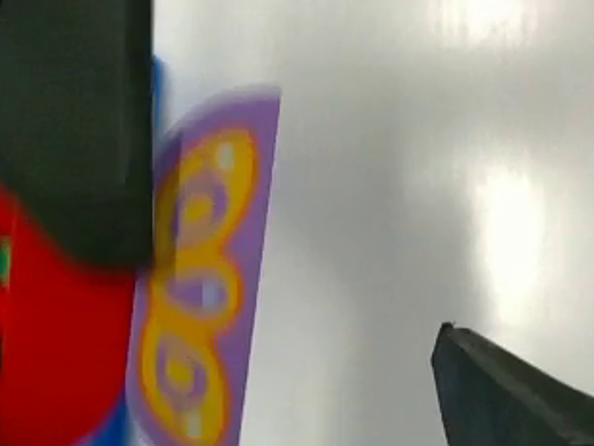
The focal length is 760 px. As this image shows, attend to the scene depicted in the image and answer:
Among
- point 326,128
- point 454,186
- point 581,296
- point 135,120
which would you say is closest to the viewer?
point 135,120

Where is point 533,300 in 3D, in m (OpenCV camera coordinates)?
(0.099, 0.033, 0.324)

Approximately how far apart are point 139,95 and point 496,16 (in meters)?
0.27

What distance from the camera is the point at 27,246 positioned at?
0.11m

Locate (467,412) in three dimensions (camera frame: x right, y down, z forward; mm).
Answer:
(29, 32, 129)

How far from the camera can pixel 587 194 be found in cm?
32.3

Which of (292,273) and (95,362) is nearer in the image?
(95,362)

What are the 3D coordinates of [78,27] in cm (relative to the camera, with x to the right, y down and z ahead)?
(-3.1, -2.7, 10.5)

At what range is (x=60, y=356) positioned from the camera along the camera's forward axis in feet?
0.38

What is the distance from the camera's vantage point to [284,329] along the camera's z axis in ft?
1.17

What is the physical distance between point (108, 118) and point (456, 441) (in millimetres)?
83

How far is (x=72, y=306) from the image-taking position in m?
0.11

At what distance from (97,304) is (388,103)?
0.26 meters

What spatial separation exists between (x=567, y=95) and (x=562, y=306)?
0.09 meters

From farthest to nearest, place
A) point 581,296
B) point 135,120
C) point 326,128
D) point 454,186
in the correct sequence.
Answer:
point 326,128
point 454,186
point 581,296
point 135,120

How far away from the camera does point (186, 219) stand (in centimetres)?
11.7

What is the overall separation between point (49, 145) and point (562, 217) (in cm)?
26.5

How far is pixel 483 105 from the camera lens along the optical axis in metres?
0.34

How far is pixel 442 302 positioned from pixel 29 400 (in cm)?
24.5

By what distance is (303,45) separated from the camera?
0.37m

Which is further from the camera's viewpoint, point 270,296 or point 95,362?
point 270,296

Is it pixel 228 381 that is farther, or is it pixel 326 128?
pixel 326 128

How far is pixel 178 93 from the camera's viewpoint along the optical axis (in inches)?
15.34
